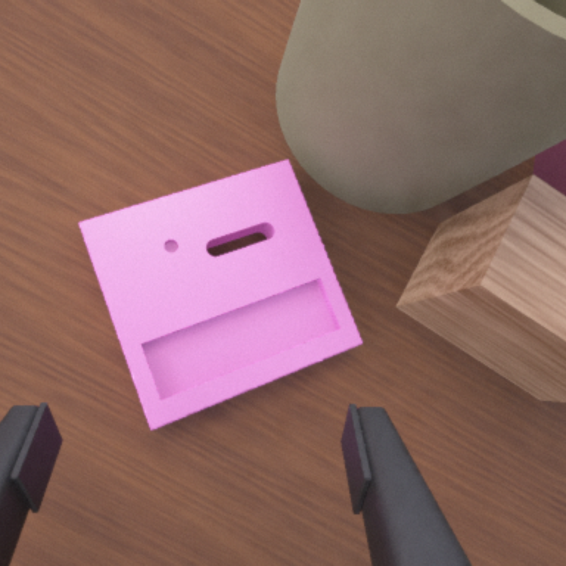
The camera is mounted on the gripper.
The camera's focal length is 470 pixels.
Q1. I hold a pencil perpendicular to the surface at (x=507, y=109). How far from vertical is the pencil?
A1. 89 deg

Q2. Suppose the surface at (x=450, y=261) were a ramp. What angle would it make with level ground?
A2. 90 deg

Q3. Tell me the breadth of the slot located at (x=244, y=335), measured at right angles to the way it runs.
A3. 0.019 meters

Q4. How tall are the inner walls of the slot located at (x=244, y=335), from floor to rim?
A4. 0.005 meters

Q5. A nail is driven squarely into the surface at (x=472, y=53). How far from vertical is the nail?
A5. 90 deg

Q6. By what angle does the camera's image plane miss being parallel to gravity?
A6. 73 deg

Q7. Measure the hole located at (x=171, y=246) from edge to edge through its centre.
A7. 0.005 meters

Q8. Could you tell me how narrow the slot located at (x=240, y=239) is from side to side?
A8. 0.006 meters

